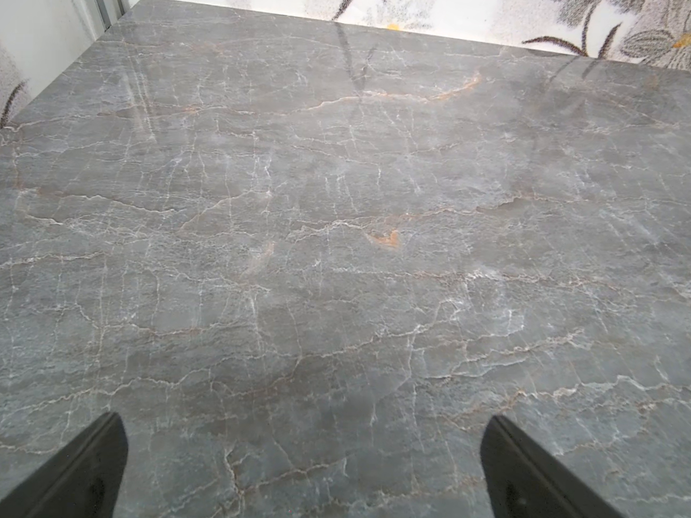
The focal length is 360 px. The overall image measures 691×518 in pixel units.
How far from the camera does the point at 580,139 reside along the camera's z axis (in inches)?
12.01

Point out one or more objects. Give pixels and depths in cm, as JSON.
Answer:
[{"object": "grey marble-look table", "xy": [277, 220], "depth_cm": 21.5}]

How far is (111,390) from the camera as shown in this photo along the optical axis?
0.151m

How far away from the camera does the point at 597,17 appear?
0.388 m

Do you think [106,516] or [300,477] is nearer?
[106,516]

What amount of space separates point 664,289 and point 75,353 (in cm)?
31.2

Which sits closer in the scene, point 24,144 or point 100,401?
point 100,401

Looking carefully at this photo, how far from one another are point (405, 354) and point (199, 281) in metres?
0.110

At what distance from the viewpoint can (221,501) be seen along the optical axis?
138mm

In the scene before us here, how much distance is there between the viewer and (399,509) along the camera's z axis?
0.485 ft

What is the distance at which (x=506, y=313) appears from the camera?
203 millimetres

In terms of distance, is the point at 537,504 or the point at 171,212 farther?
the point at 171,212

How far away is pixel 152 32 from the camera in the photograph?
0.323 meters

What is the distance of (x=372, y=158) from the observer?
0.256m

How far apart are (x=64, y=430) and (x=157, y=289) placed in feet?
0.221

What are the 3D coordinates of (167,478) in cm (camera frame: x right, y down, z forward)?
(-7.0, 8.0, 13.9)

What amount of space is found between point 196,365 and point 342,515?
8.2 centimetres

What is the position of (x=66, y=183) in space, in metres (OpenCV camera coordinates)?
(-0.181, -0.046, 0.209)
